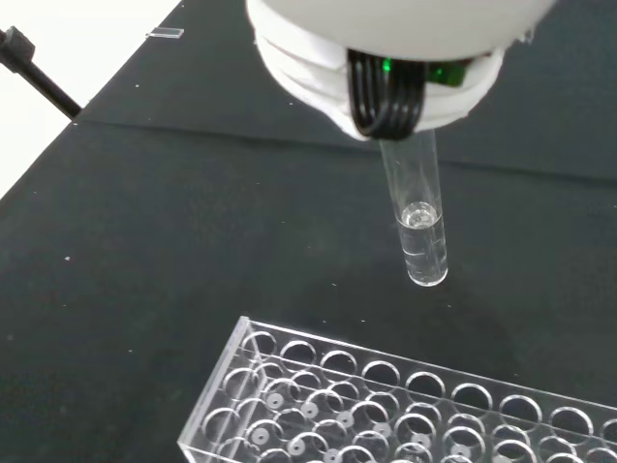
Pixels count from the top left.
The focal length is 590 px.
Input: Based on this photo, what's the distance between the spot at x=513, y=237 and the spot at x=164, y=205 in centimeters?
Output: 29.5 centimeters
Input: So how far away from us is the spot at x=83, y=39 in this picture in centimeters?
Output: 73.5 centimeters
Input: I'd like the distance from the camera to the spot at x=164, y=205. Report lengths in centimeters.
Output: 52.3 centimeters
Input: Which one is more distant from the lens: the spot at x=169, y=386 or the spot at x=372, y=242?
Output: The spot at x=372, y=242
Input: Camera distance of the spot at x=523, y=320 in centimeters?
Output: 41.3 centimeters
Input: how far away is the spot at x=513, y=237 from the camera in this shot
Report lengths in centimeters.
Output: 46.4 centimeters
